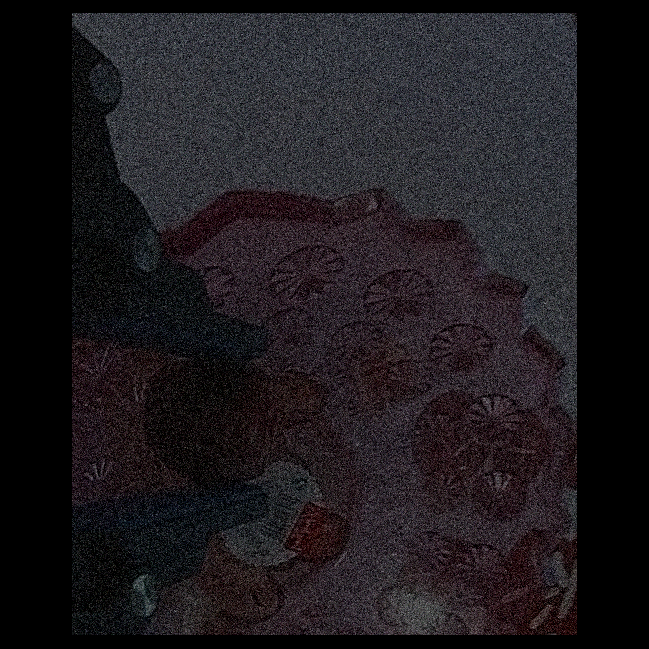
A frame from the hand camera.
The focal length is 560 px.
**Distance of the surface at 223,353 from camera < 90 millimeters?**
no

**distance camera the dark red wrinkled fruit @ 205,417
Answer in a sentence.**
The depth at the dark red wrinkled fruit @ 205,417 is 121 millimeters.

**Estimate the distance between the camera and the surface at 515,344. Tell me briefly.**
The surface at 515,344 sits 244 millimeters from the camera.

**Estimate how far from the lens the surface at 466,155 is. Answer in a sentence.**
From the lens, the surface at 466,155 is about 299 millimeters away.

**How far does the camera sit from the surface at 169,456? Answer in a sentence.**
The surface at 169,456 has a depth from the camera of 122 millimeters.

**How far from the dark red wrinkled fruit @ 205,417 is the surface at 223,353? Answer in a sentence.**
The straight-line distance between the surface at 223,353 and the dark red wrinkled fruit @ 205,417 is 16 millimeters.

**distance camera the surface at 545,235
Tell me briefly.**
The surface at 545,235 is at a depth of 333 millimeters.

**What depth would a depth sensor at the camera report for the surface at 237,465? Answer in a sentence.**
In camera coordinates, the surface at 237,465 has a depth of 121 millimeters.

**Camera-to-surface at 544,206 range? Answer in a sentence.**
Relative to the camera, the surface at 544,206 sits at a depth of 330 millimeters.

